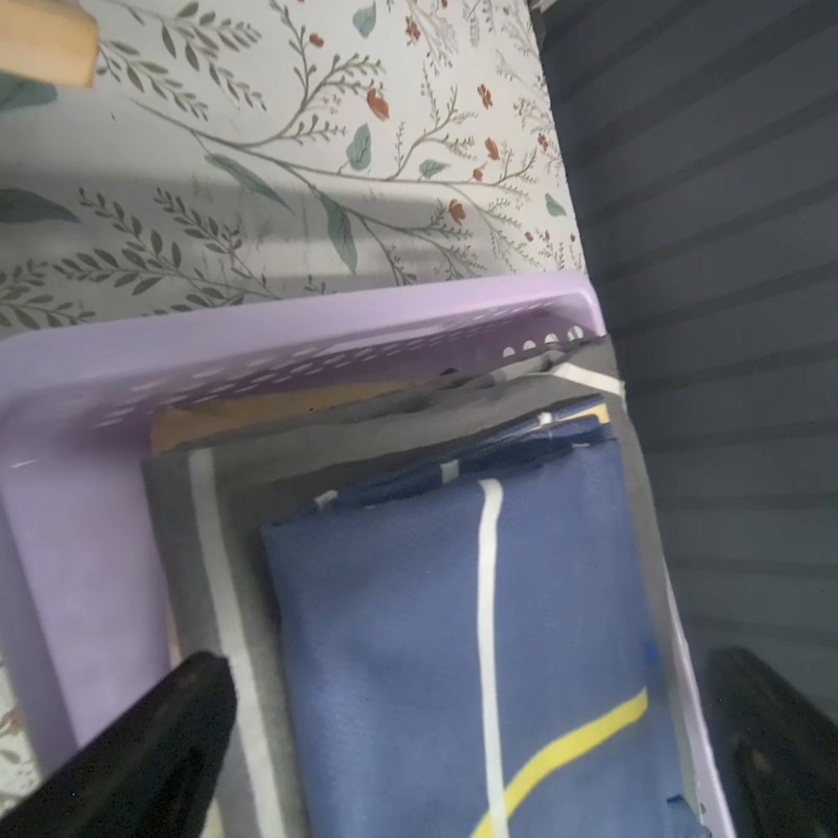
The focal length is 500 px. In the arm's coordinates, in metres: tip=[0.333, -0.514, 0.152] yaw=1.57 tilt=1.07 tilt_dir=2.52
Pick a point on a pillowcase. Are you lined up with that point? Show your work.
Pillowcase: at (405, 601)
Going straight down, the gripper lands at: (333, 648)
Gap right in the image: about 0.021 m
Gap up in the image: about 0.009 m
Image right, in the arm's axes = (cos(yaw), sin(yaw)) = (cos(1.57), sin(1.57)) = (0.001, 1.000)
Image up, in the arm's axes = (-sin(yaw), cos(yaw)) = (-1.000, 0.001)
Move = gap right * image right + gap up * image up = 0.021 * (0.001, 1.000) + 0.009 * (-1.000, 0.001) = (-0.009, 0.021) m
Goal = tip + move = (0.333, -0.514) + (-0.009, 0.021) = (0.324, -0.493) m
Distance to move = sqrt((-0.009)^2 + 0.021^2) = 0.023 m
Lined up (within 0.02 m)? 0.023 >= 0.02, so no
